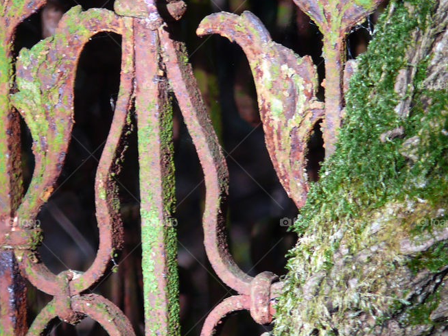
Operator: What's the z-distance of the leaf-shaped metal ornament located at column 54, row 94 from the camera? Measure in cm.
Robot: about 68.0 centimetres
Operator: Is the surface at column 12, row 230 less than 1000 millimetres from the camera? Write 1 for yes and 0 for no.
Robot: 1
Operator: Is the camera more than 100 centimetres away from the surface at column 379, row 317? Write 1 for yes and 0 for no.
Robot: 0
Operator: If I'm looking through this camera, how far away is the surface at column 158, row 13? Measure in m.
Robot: about 0.645 metres
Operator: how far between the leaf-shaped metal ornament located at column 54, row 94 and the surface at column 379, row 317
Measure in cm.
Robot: about 27.0 centimetres
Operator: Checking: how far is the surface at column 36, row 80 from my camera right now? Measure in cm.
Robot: about 68.1 centimetres
